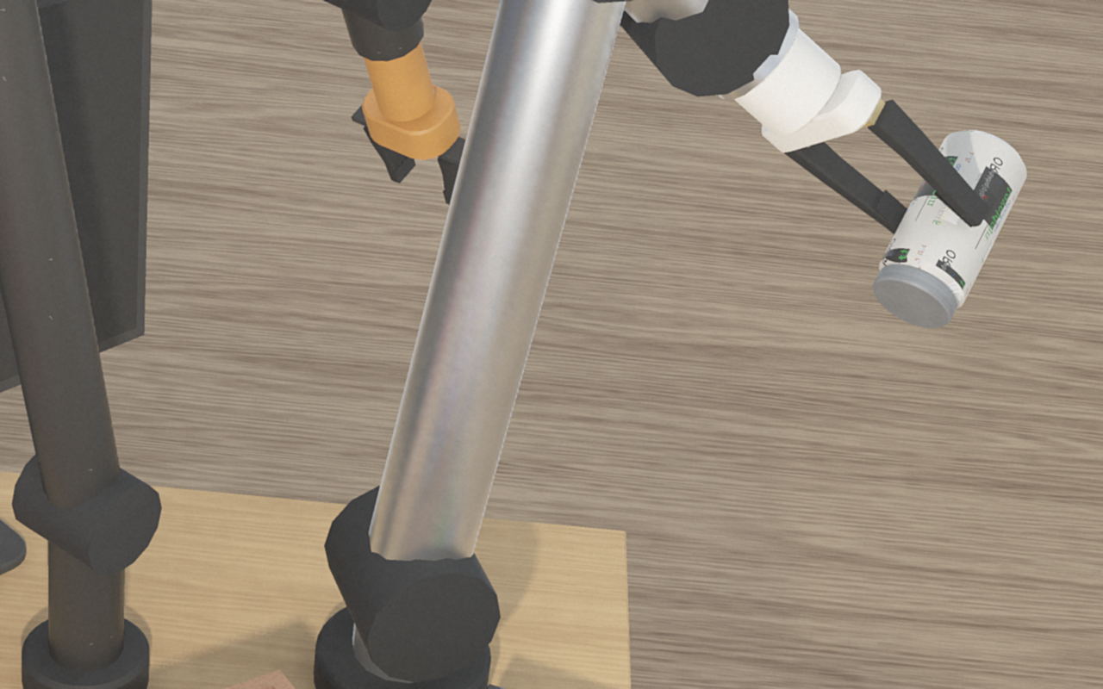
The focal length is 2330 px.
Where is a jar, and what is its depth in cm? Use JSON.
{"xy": [944, 241], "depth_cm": 171.1}
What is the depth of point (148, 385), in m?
3.380
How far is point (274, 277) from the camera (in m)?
3.663
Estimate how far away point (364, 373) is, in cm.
347.0
